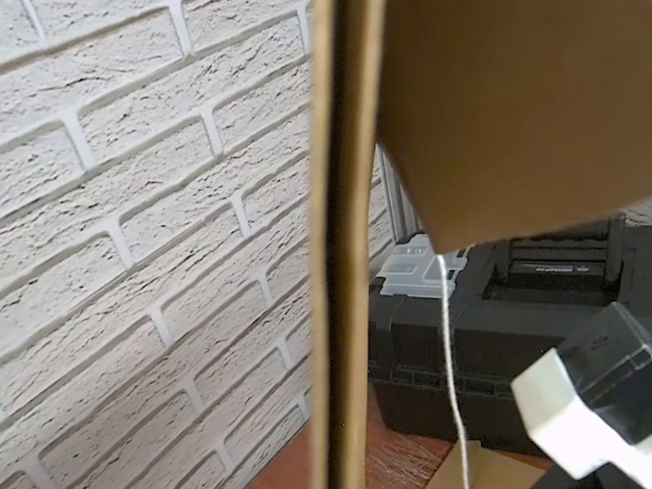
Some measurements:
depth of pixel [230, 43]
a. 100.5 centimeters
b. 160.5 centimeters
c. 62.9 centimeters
c
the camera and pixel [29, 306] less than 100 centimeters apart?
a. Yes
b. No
a
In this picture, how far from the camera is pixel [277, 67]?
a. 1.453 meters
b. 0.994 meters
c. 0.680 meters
c
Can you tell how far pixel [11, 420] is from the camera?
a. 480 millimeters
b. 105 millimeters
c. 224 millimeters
a
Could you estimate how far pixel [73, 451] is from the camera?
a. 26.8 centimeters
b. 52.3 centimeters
b
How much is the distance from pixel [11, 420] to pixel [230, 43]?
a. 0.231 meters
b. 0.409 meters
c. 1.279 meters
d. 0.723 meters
b
